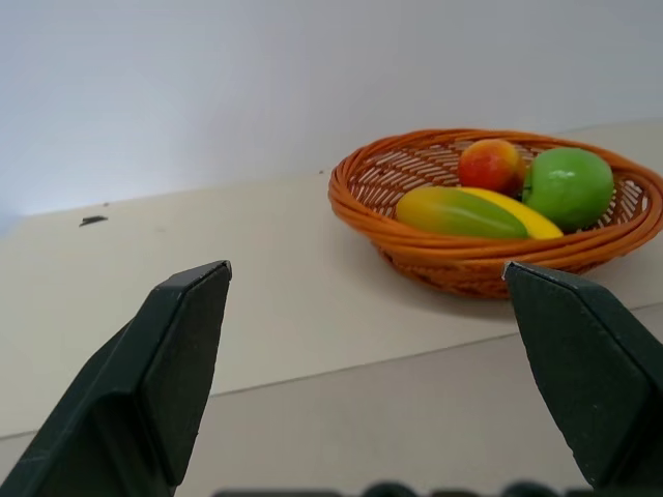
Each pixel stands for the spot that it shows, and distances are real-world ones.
- How far is it from the spot at (47, 76) over to the spot at (611, 428)? Reply in plain English.
- Around 25.2 in.
- How far is it from the spot at (631, 241) over to the spot at (294, 42)? Reply in plain English.
- Around 17.7 in.
- How far is it from the spot at (297, 19) over to the spot at (550, 317)? Reply in plain English.
- Around 21.4 in.
- Find the depth of the spot at (447, 405). Reply in plain English.
- I'd estimate 9.7 in.
- Along the viewing direction, how far away is the spot at (47, 76)? Reply in plain English.
- Around 19.7 in.
